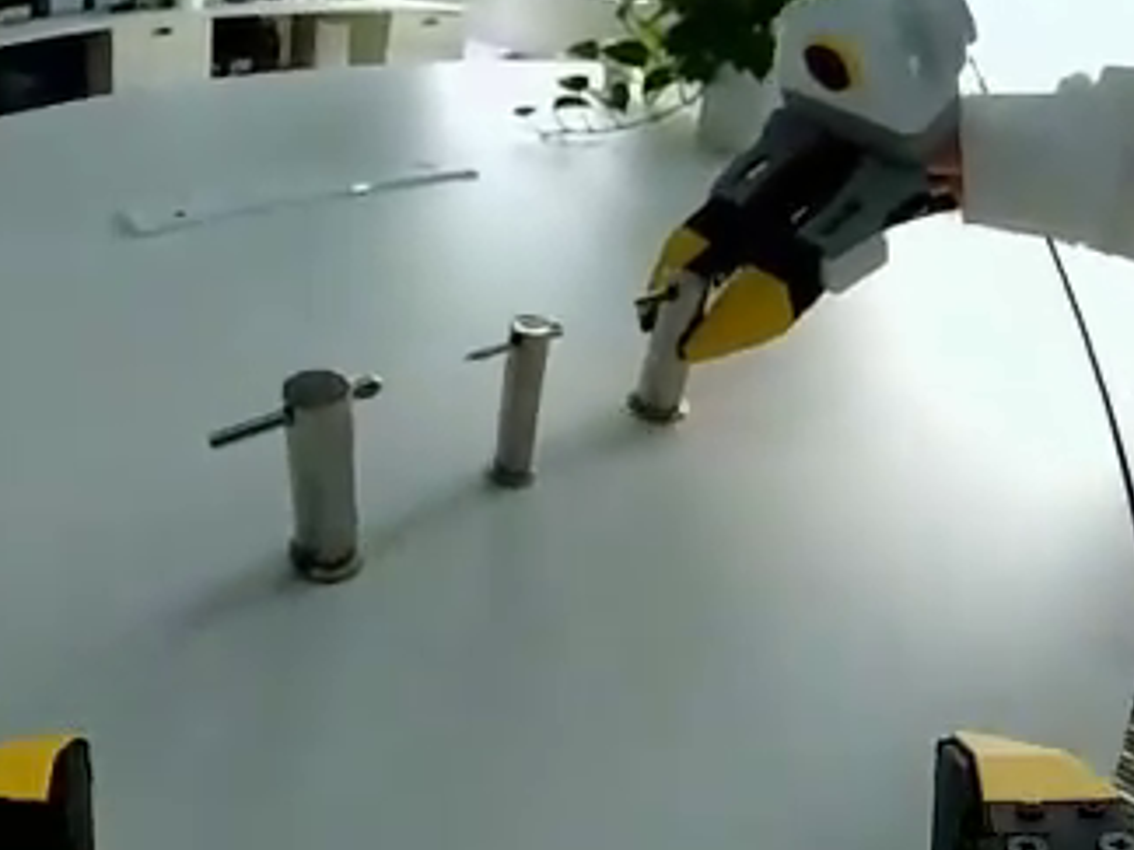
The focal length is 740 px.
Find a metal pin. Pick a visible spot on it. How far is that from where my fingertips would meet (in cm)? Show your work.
Where the fingertips would meet: at (519, 774), depth ≈ 11.6 cm
Metal pin: at (656, 397), depth ≈ 31.6 cm
Forward = object depth − fingertip depth = 31.6 − 11.6 = 20.0 cm
Right of the fingertips ≈ 6.4 cm
Down from the fingertips ≈ -7.2 cm
Straight-line distance = √(forward² + right² + down²) = √(20.0² + 6.4² + (-7.2)²) = 22.2 cm
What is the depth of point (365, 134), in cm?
69.8
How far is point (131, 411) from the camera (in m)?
0.284
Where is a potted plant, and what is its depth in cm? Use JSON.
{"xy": [698, 19], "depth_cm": 72.9}
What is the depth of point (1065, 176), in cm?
24.3
